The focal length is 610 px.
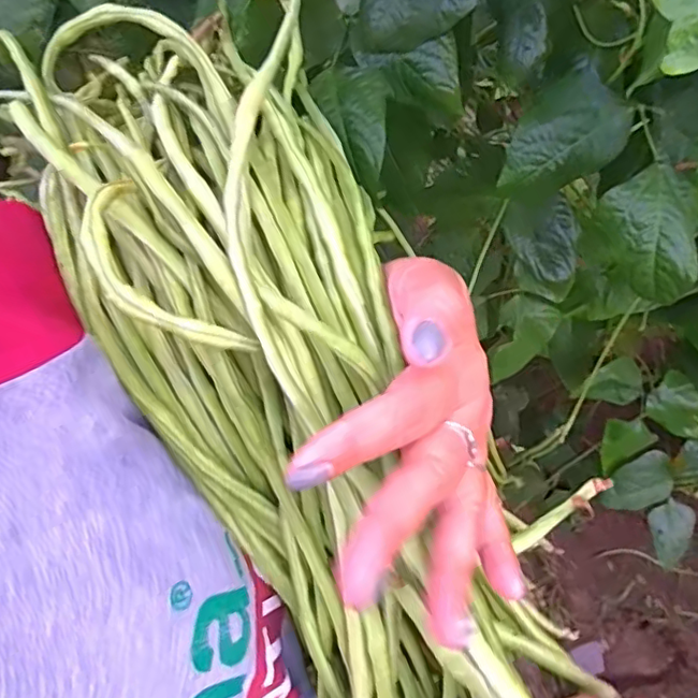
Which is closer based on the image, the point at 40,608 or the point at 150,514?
the point at 40,608

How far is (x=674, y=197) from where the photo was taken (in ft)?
1.18

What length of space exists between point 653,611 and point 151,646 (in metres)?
1.18

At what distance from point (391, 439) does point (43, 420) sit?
12.7 centimetres

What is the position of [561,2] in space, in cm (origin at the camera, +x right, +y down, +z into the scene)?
(14.9, -24.2, 39.0)

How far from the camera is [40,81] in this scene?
293mm

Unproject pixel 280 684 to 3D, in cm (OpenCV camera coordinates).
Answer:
(-3.0, 16.1, 31.5)

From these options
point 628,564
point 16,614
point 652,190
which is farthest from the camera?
point 628,564

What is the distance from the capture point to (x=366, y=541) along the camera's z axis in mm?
202

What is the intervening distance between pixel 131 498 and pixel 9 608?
5.5 cm

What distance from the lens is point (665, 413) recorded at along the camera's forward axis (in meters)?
0.75

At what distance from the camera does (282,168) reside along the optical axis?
289 mm

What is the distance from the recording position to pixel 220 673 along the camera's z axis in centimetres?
27.4

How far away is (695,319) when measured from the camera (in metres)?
0.58

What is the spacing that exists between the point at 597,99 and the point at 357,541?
1.120 feet

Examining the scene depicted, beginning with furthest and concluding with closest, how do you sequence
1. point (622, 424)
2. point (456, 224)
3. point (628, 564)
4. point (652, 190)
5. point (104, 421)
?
point (628, 564)
point (622, 424)
point (456, 224)
point (652, 190)
point (104, 421)

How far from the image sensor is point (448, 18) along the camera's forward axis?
37.6 centimetres

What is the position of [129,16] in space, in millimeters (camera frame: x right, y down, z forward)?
(-92, -143, 263)

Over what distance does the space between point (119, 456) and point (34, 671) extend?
3.01 inches

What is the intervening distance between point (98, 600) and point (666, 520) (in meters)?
0.76

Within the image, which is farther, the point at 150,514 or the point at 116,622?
the point at 150,514

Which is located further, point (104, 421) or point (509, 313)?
point (509, 313)

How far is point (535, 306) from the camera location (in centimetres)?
65.0
